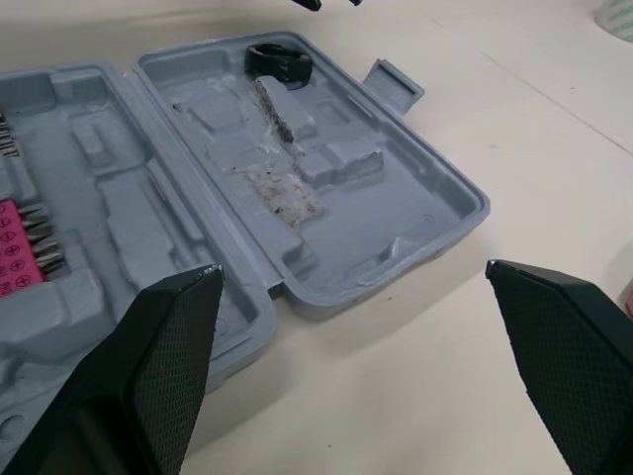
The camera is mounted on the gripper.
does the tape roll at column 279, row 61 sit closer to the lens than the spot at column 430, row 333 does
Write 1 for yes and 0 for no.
0
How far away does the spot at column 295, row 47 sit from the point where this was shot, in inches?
It's 11.2in away.
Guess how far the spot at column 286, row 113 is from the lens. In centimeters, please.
Approximately 23.1cm.
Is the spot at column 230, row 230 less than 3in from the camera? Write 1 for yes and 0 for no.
0
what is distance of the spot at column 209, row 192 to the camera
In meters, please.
About 0.178m from the camera.
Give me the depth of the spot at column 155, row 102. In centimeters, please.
I'd estimate 21.3cm.
